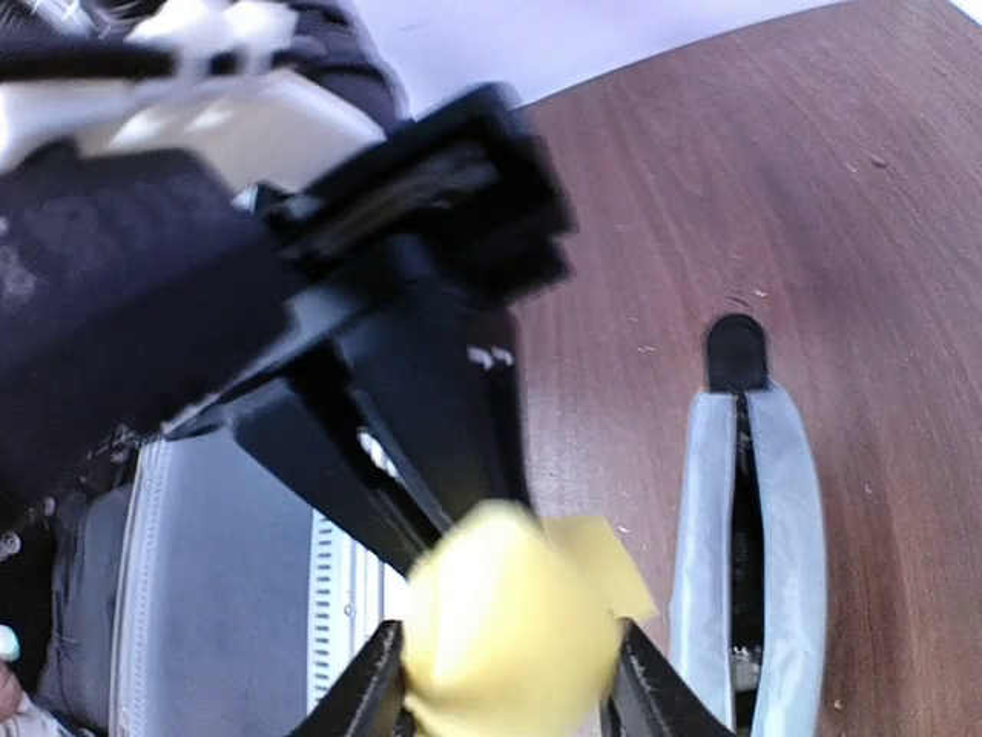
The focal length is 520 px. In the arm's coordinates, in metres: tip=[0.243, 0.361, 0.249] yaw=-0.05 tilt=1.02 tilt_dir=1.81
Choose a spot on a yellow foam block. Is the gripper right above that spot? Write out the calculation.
Yellow foam block: pixel (513, 630)
Spot straight below the gripper: (507, 644)
Error right in the picture ~ 0.012 m
Error up in the picture ~ 0.002 m
Picture right, in the arm's axes = (cos(yaw), sin(yaw)) = (cos(-0.05), sin(-0.05)) = (0.999, -0.050)
Picture up, in the arm's axes = (-sin(yaw), cos(yaw)) = (0.050, 0.999)
Move = error right * picture right + error up * picture up = 0.012 * (0.999, -0.050) + 0.002 * (0.050, 0.999) = (0.012, 0.001) m
Target = tip + move = (0.243, 0.361) + (0.012, 0.001) = (0.255, 0.362) m
Length of the move = sqrt(0.012**2 + 0.001**2) = 0.012 m
Lined up (within 0.02 m)? 0.012 < 0.02, so yes
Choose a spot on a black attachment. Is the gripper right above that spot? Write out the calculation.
Black attachment: pixel (734, 341)
Spot straight below the gripper: (507, 644)
Error right in the picture ~ 0.062 m
Error up in the picture ~ 0.122 m
Picture right, in the arm's axes = (cos(yaw), sin(yaw)) = (cos(-0.05), sin(-0.05)) = (0.999, -0.050)
Picture up, in the arm's axes = (-sin(yaw), cos(yaw)) = (0.050, 0.999)
Move = error right * picture right + error up * picture up = 0.062 * (0.999, -0.050) + 0.122 * (0.050, 0.999) = (0.068, 0.119) m
Target = tip + move = (0.243, 0.361) + (0.068, 0.119) = (0.311, 0.480) m
Length of the move = sqrt(0.068**2 + 0.119**2) = 0.137 m
Lined up (within 0.02 m)? 0.137 >= 0.02, so no
